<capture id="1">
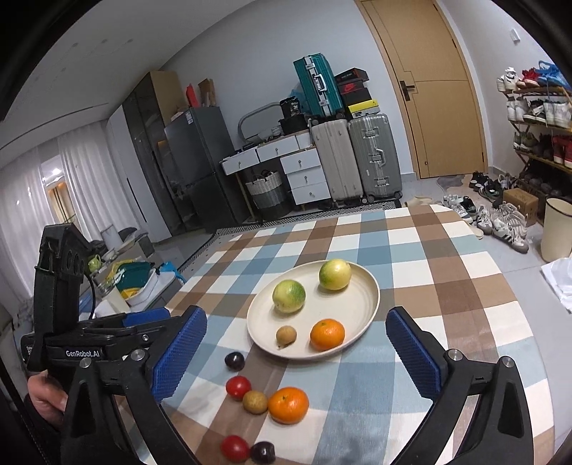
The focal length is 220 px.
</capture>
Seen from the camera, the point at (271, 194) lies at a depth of 2.11 meters.
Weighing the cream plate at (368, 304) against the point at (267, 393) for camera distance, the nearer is the point at (267, 393).
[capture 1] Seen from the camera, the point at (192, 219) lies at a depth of 2.76 meters.
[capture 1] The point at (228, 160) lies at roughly 2.01 meters from the camera.
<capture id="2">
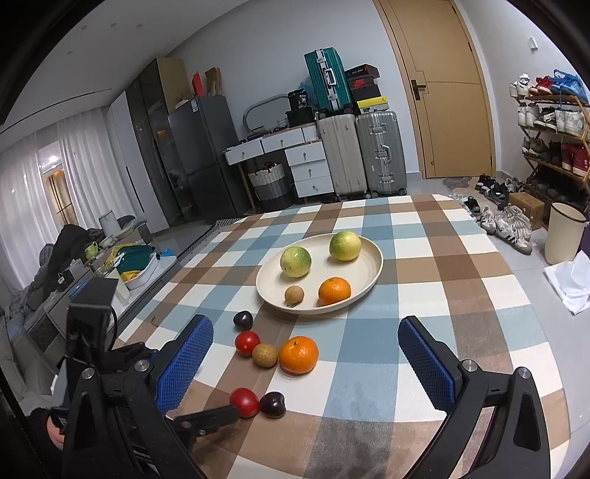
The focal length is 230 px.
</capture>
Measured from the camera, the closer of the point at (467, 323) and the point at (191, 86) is the point at (467, 323).
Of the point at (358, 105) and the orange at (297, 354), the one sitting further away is the point at (358, 105).
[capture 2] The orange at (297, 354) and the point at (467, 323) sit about 0.20 meters from each other.
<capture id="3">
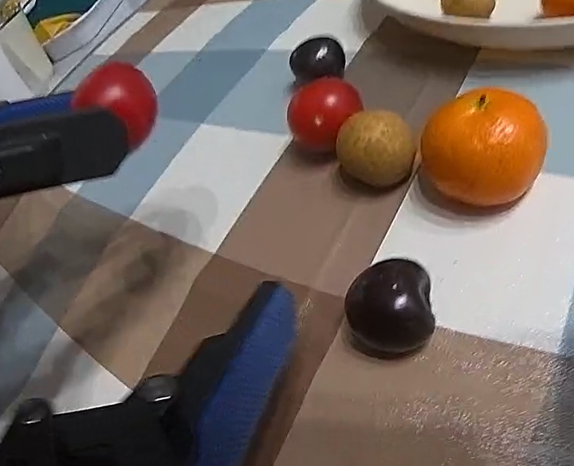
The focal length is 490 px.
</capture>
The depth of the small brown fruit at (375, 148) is 0.16 meters.
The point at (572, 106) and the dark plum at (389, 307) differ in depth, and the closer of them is the dark plum at (389, 307).
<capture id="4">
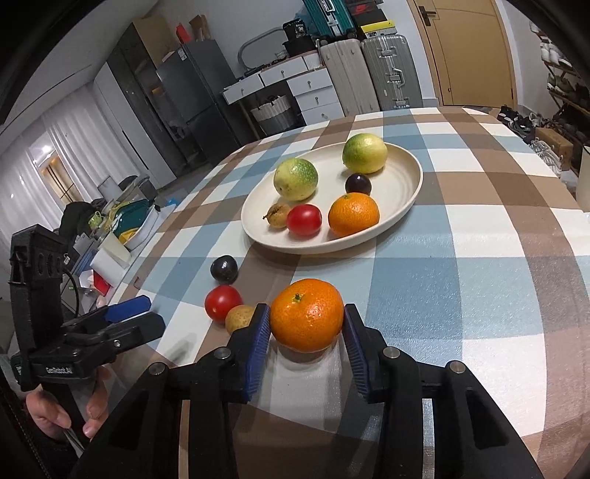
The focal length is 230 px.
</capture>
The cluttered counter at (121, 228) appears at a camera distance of 0.67 meters.
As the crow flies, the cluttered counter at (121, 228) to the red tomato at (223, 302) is 0.85 meters.
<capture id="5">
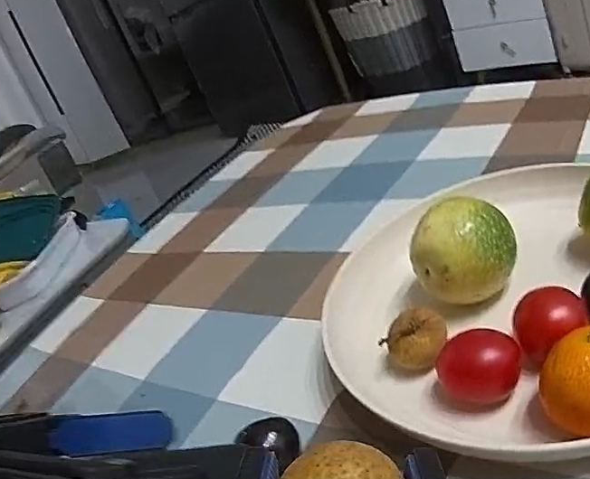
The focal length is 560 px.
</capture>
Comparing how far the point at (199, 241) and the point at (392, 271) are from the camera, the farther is the point at (199, 241).
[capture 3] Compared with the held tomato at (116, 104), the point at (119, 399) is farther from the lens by 0.04 meters.
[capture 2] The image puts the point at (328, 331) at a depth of 0.26 meters.
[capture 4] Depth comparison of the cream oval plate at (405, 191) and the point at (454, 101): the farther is the point at (454, 101).
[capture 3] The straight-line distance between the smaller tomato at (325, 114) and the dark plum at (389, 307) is 0.08 meters.
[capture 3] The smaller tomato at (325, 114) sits 0.18 meters from the camera.
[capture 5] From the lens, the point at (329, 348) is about 0.23 meters away.
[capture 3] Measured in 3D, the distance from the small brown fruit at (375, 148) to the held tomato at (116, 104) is 0.09 meters.
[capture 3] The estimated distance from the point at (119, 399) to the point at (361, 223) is 0.12 meters.
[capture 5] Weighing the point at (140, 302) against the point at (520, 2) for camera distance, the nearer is the point at (140, 302).
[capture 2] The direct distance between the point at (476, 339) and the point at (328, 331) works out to 0.18 meters.
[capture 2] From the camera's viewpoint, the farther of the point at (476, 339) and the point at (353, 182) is the point at (353, 182).
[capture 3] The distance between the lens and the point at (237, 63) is 0.29 meters.
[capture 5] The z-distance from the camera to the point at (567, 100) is 0.45 meters.
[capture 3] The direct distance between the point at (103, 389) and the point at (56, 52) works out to 0.78 meters.
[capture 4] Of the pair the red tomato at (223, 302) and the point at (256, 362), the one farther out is the red tomato at (223, 302).
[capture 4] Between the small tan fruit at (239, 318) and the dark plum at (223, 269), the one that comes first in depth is the small tan fruit.
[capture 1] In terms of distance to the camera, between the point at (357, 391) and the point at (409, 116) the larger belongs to the point at (409, 116).
